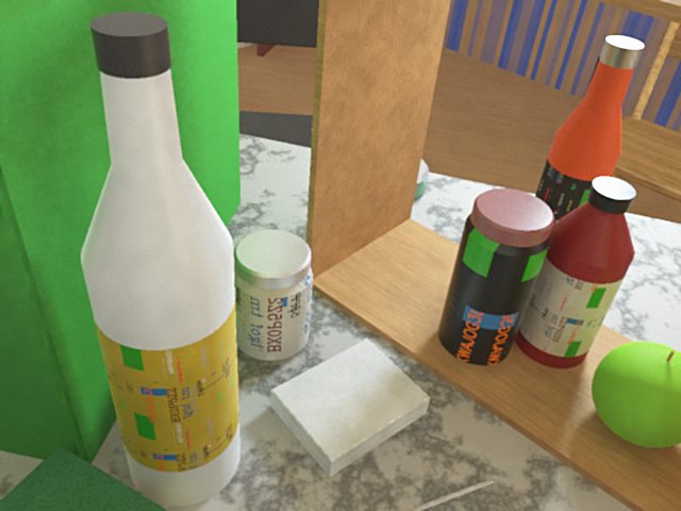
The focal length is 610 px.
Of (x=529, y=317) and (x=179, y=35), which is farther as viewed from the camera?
(x=529, y=317)

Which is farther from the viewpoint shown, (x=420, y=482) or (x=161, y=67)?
(x=420, y=482)

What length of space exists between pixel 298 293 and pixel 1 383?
0.671 ft

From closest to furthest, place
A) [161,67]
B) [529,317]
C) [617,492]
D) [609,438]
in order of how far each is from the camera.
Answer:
[161,67], [617,492], [609,438], [529,317]

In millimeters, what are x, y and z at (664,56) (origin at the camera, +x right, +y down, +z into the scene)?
(1060, -650, 2001)

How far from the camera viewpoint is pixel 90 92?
13.36 inches

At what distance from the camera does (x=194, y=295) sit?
0.298 meters

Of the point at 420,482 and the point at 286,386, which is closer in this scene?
the point at 420,482

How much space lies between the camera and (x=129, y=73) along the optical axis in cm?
24.5

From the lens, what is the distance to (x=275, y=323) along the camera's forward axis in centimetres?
47.5

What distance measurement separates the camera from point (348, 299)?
0.564 meters

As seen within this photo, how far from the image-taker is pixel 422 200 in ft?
2.368

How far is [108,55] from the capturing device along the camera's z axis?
0.791 ft

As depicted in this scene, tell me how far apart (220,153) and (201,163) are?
0.170ft

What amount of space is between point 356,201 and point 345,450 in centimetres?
24.1

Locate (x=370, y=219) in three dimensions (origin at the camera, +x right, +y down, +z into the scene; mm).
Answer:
(30, -36, 613)

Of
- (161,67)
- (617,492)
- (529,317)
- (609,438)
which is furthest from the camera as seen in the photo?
(529,317)

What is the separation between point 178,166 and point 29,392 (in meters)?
0.193

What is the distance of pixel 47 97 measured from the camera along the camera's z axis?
30.1cm

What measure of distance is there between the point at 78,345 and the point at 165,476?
0.098 m

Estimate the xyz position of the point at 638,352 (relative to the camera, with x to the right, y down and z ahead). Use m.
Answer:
(0.216, 0.071, 0.443)

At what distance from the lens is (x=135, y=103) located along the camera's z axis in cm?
25.3

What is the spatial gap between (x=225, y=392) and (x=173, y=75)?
0.235 metres
